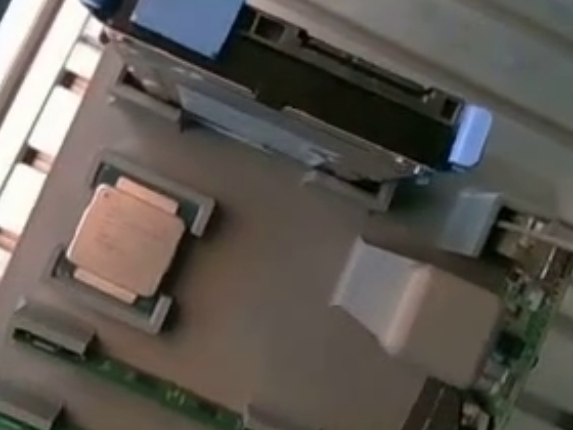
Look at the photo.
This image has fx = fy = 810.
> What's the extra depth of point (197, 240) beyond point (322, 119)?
Approx. 6 inches
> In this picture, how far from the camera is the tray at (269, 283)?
Approx. 15 inches
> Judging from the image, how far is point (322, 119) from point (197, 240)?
Approx. 6 inches
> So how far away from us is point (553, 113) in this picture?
Approx. 15 inches
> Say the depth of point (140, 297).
Approx. 14 inches
